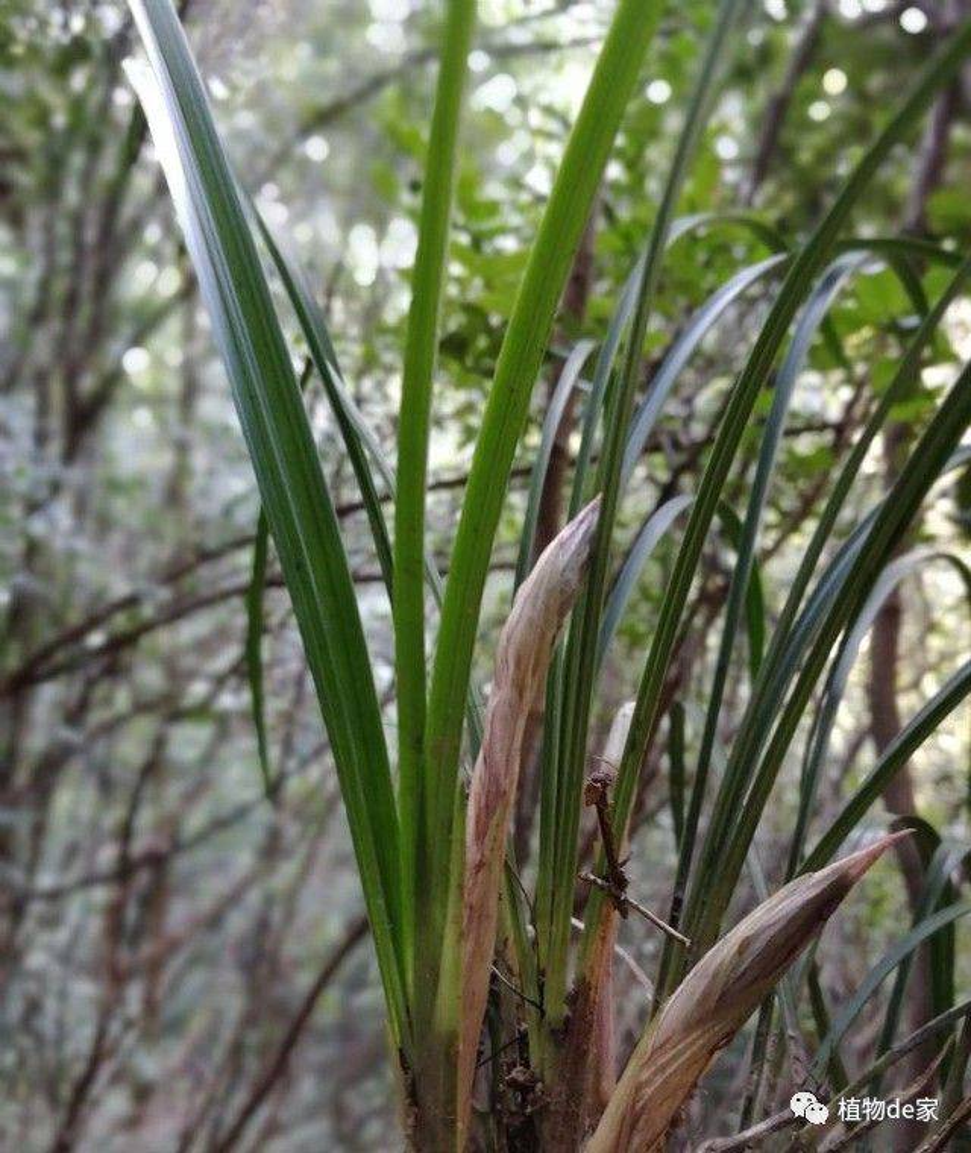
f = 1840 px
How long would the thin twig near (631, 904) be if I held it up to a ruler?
2.9 cm.
